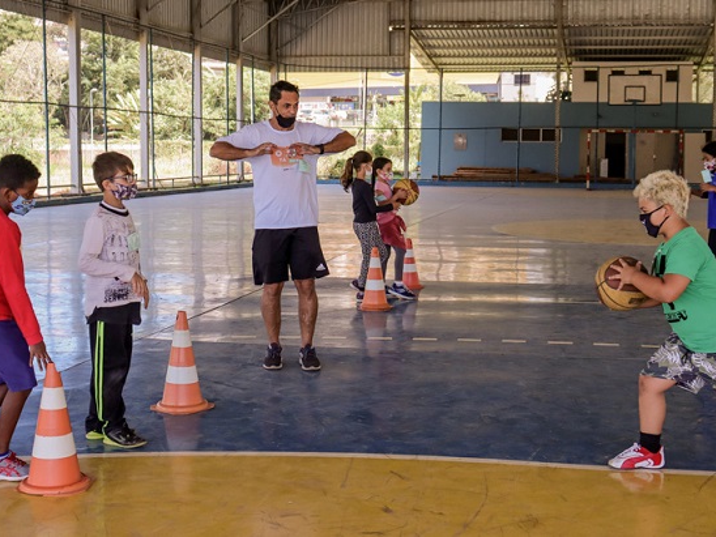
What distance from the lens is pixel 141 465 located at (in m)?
5.47

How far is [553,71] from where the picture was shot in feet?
181

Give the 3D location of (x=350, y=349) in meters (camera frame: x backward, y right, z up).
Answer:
(-8.78, -0.06, -0.70)

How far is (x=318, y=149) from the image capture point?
7659 millimetres

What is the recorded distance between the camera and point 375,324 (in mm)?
10073

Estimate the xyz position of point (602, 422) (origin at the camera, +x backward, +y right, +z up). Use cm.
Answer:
(-629, 154, -97)

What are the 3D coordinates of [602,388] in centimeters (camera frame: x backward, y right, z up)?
(-722, 177, -87)

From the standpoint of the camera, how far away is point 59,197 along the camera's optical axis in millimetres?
33806

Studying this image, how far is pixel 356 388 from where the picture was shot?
7270 millimetres

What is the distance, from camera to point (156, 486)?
16.8 feet

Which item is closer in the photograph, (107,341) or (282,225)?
(107,341)

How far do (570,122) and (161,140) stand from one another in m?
22.0

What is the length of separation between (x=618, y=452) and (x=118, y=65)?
57.5m

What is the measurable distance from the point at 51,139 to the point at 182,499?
153 feet

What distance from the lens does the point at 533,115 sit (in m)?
53.2

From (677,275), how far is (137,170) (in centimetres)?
4484

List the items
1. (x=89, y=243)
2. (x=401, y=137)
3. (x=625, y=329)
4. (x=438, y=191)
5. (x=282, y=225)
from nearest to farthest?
1. (x=89, y=243)
2. (x=282, y=225)
3. (x=625, y=329)
4. (x=438, y=191)
5. (x=401, y=137)

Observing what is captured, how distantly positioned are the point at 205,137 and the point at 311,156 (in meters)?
56.8

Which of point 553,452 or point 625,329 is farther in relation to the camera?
point 625,329

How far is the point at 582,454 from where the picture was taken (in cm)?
563

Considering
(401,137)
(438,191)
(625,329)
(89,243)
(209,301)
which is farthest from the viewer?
(401,137)

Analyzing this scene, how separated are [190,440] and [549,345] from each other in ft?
13.2

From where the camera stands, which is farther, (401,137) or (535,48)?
(401,137)
